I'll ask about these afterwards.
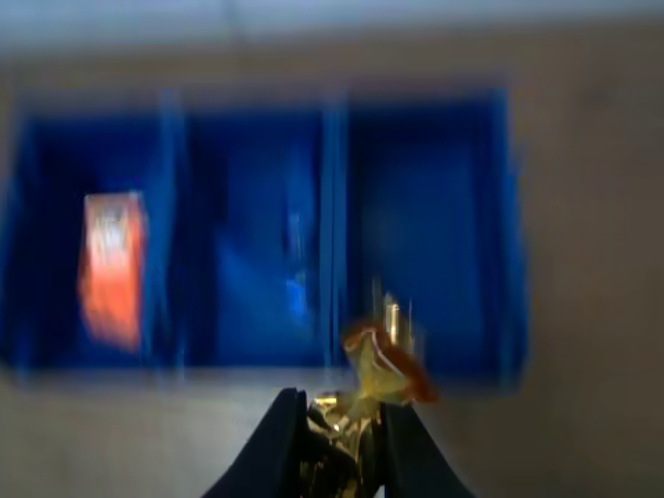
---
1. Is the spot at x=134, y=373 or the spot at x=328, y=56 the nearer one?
The spot at x=134, y=373
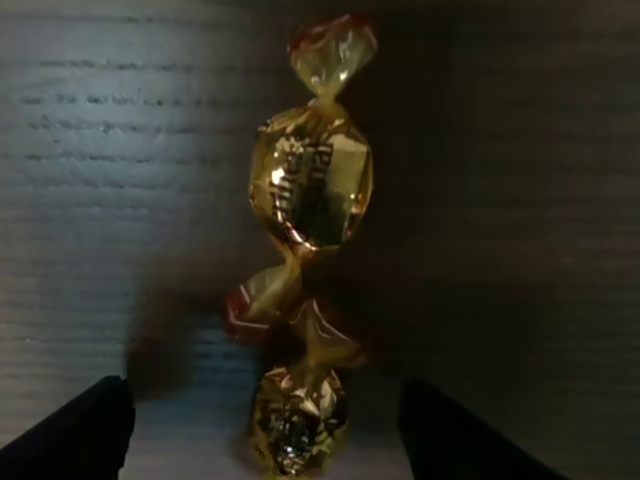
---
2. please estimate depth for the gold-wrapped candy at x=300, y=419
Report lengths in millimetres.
~87 millimeters
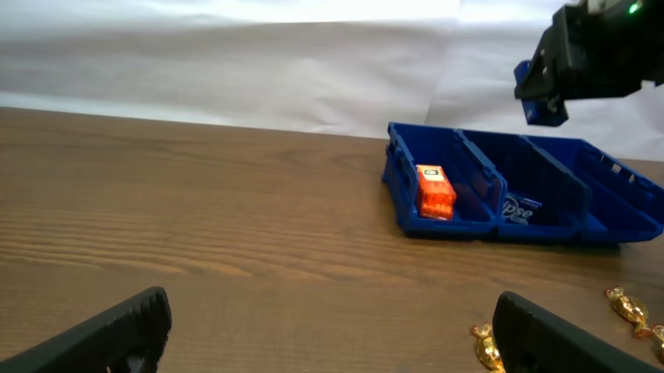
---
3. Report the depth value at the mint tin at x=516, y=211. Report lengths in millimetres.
~418 millimeters
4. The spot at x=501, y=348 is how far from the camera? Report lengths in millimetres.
~88 millimeters
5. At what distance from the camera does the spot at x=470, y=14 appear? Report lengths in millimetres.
~517 millimeters
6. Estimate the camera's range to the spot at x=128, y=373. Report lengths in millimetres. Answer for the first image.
~283 millimeters
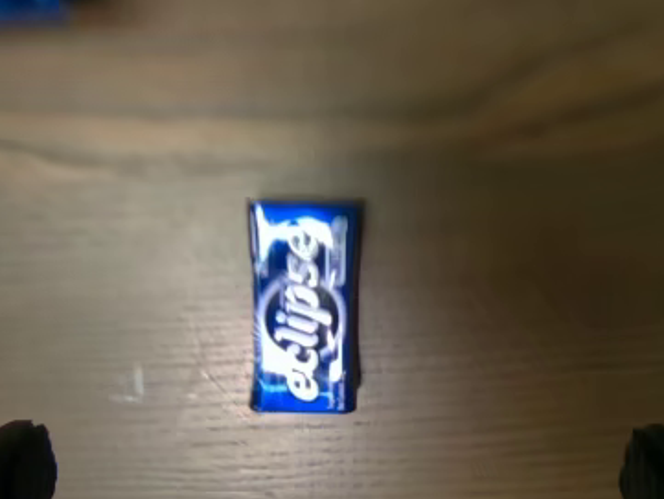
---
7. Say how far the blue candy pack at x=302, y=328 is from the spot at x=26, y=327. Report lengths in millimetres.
~113 millimeters
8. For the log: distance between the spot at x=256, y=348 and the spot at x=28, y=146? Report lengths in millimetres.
~118 millimeters
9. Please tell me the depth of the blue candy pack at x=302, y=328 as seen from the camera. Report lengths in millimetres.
~213 millimeters
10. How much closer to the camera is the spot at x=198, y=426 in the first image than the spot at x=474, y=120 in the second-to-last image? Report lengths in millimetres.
313 millimeters
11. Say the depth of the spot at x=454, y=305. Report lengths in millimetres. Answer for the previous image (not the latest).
~315 millimeters
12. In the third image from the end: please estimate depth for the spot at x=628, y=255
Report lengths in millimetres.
~100 millimeters
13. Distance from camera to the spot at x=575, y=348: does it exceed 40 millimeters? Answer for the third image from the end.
Yes
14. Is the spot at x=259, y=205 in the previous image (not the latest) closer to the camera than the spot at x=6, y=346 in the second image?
No
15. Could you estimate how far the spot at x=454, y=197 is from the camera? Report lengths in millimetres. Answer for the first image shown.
~319 millimeters
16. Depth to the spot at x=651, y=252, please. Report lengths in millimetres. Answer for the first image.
~295 millimeters
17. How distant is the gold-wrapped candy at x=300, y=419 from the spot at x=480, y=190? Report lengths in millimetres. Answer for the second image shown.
~58 millimeters
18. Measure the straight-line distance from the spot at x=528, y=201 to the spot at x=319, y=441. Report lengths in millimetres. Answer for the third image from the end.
~64 millimeters
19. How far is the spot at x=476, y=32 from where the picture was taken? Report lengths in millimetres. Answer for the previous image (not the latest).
~530 millimeters
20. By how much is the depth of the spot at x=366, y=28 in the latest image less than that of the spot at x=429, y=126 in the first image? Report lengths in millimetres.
77 millimeters
